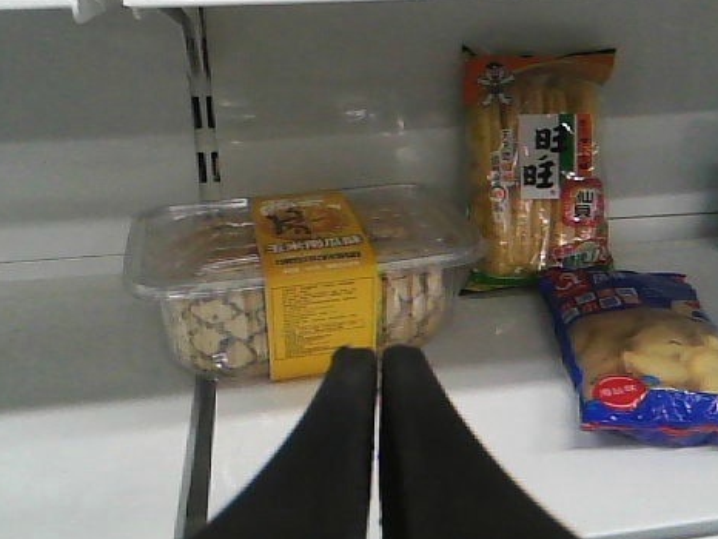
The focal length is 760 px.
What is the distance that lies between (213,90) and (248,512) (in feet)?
1.950

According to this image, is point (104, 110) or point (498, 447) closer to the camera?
point (498, 447)

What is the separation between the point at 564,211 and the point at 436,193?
0.383ft

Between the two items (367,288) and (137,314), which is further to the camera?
(137,314)

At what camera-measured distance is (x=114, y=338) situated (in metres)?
0.600

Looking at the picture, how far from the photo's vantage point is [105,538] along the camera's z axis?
41.2 centimetres

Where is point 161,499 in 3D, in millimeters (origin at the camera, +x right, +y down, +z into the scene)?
(-109, 127, 437)

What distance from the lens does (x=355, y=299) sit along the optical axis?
0.505m

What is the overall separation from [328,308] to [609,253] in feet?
0.923

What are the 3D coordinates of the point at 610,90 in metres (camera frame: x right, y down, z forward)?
(0.230, -0.164, 0.679)

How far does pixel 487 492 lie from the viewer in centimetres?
7.8

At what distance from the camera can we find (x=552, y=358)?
1.810 ft

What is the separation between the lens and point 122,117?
63.6 cm

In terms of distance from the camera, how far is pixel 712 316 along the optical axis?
60.2cm

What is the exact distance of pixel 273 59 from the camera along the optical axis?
62.6 centimetres

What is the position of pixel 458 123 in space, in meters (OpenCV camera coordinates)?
(0.090, -0.132, 0.676)

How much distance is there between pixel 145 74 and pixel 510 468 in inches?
16.56

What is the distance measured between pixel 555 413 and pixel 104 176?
42.1cm

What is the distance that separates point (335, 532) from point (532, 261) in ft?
1.927

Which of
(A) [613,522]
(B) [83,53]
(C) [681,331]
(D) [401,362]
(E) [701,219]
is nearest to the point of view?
(D) [401,362]

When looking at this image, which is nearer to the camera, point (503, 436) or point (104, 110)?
point (503, 436)

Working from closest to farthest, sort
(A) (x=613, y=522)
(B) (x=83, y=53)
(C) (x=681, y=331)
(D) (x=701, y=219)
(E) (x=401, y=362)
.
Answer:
(E) (x=401, y=362) < (A) (x=613, y=522) < (C) (x=681, y=331) < (B) (x=83, y=53) < (D) (x=701, y=219)

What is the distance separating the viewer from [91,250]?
2.252ft
